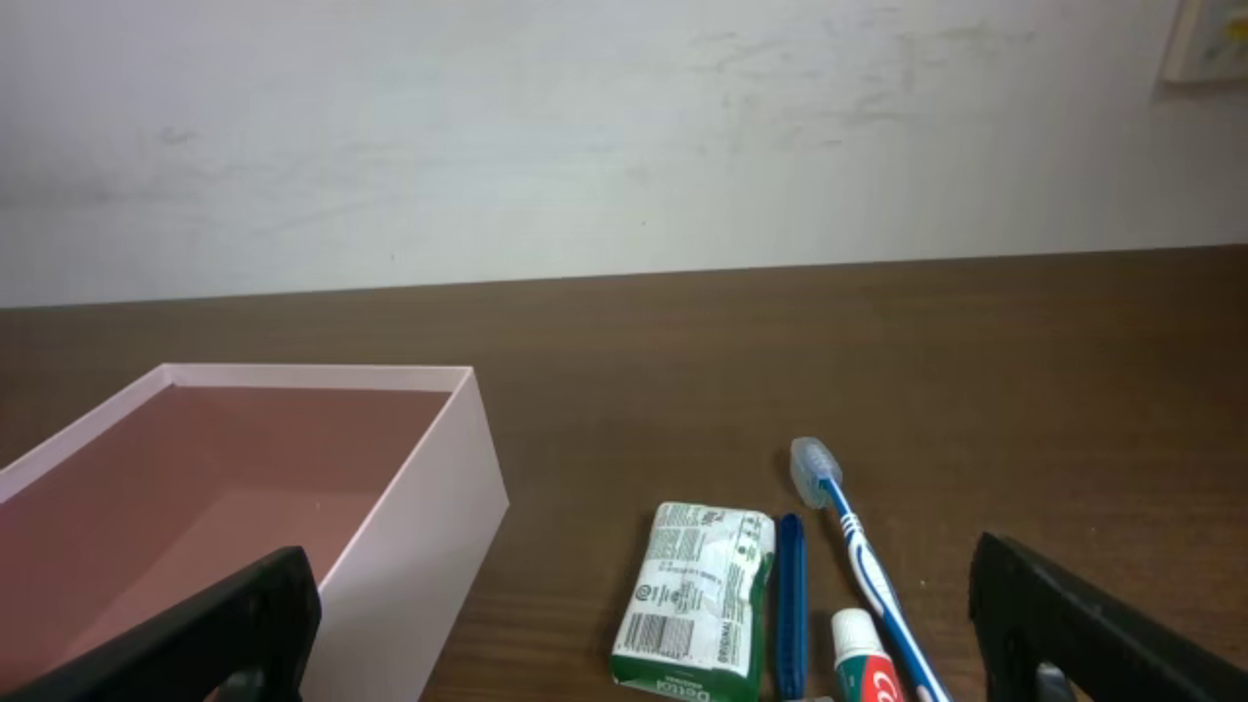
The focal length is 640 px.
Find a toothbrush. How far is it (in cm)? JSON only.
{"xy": [816, 468], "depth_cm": 32.5}
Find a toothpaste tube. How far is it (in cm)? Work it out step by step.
Position in the image: (864, 663)
Edge pixels: (836, 667), (884, 651)
Size in pixels = sqrt((884 - 836)**2 + (667 - 651)**2) = 51 px
Actual size ~ 1.9 cm
Depth = focal length * actual size / size in pixels = 640 * 1.9 / 51 = 23.8 cm
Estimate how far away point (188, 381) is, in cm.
35.2
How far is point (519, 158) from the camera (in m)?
0.59
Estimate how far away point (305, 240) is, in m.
0.66
